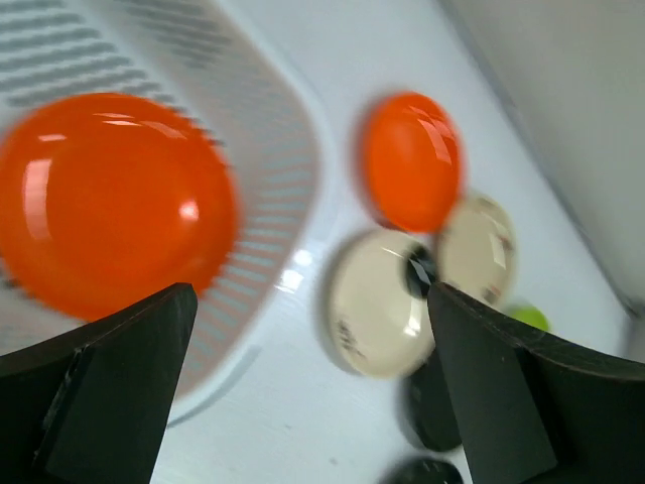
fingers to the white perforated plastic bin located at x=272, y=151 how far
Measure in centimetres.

Measured at the fingertips, my distance to the white perforated plastic bin located at x=272, y=151 is 16.9 cm.

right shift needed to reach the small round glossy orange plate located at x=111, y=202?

no

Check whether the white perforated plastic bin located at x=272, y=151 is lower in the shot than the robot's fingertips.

No.

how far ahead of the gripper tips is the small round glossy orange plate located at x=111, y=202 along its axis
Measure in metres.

The forward distance from the fingertips along the gripper's axis to the small round glossy orange plate located at x=111, y=202 is 0.112 m.

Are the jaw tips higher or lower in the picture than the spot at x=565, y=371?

The jaw tips are higher in the picture.

